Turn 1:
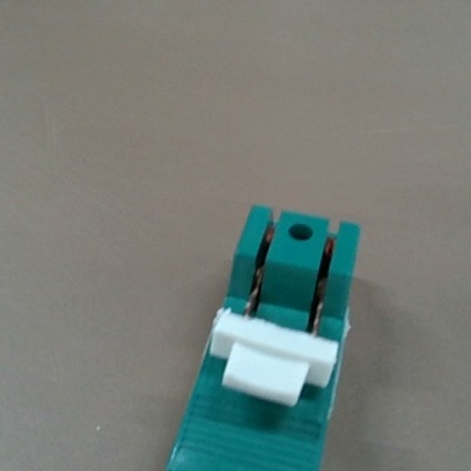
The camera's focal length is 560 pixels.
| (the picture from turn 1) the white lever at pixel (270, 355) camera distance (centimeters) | 16.5 |
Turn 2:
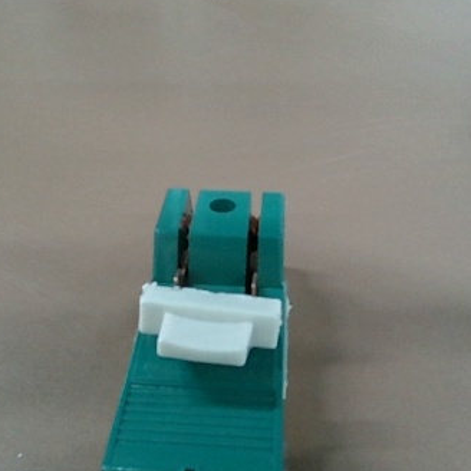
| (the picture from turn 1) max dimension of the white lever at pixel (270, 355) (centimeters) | 3.8 |
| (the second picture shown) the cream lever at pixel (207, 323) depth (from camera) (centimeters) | 14.6 |
